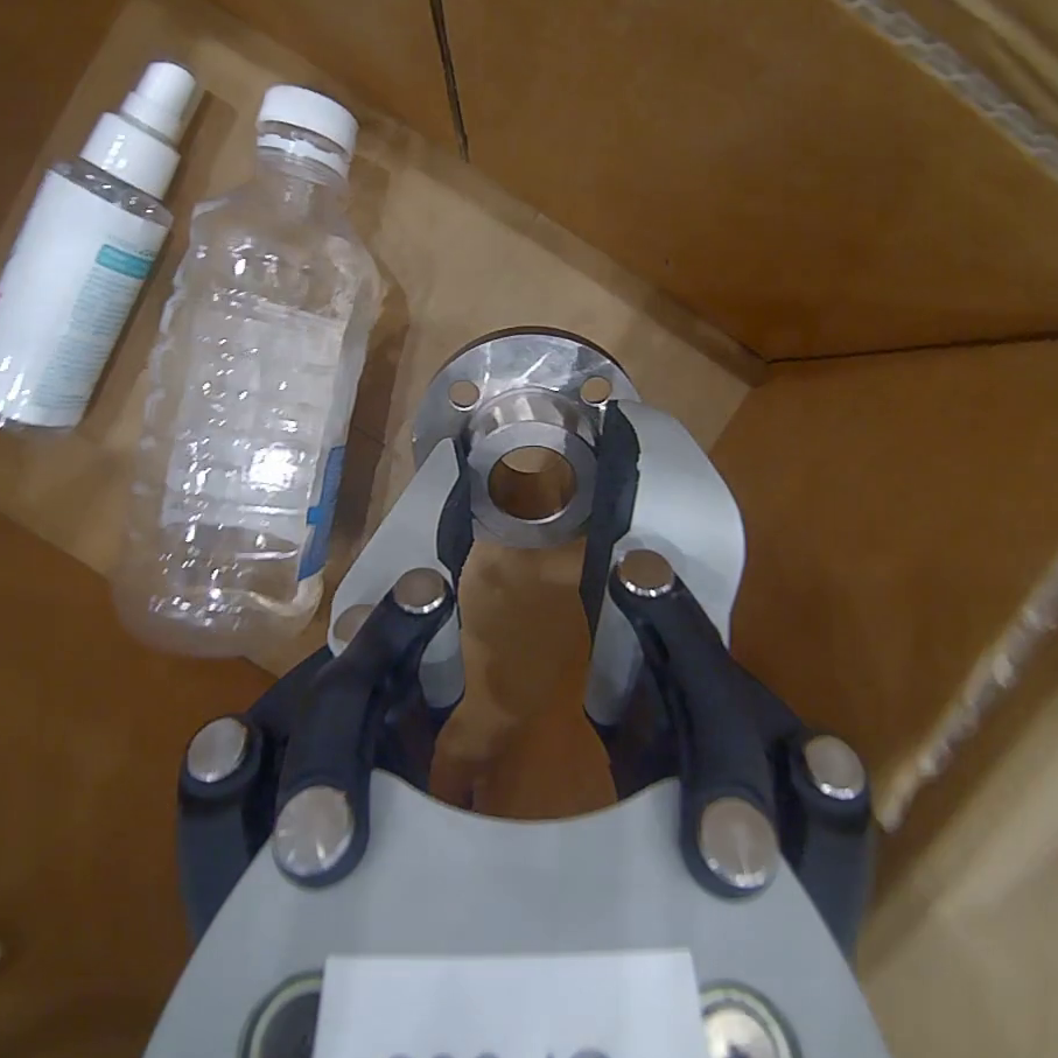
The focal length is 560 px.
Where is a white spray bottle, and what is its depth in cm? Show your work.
Location: (78, 288)
Edges: (6, 424), (171, 62)
Span in the image = sqrt((171 - 6)^2 + (424 - 62)^2) = 398 px
Physical span ≈ 13.5 cm
Depth = focal length * physical span / span in the image = 560 * 13.5 / 398 = 19.0 cm
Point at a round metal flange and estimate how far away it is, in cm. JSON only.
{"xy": [523, 428], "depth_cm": 12.5}
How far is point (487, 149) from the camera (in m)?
0.186
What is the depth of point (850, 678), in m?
0.100
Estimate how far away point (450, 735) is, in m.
0.238
